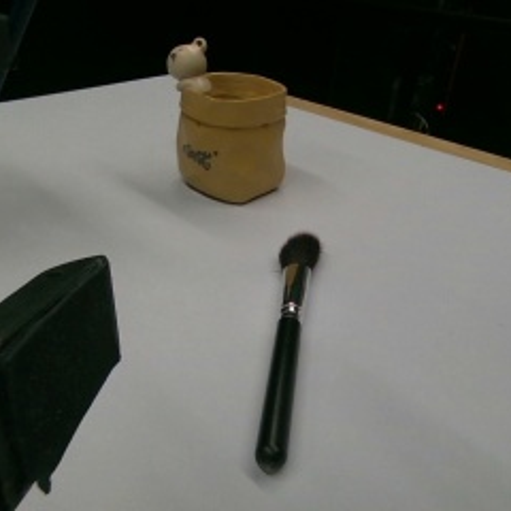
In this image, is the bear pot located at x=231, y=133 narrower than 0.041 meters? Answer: no
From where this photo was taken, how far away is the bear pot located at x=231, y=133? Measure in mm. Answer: Estimated at 312 millimeters.
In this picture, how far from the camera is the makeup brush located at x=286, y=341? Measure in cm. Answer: The depth is 20.6 centimeters.
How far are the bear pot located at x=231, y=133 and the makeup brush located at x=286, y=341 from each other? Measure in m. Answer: About 0.165 meters, straight-line.
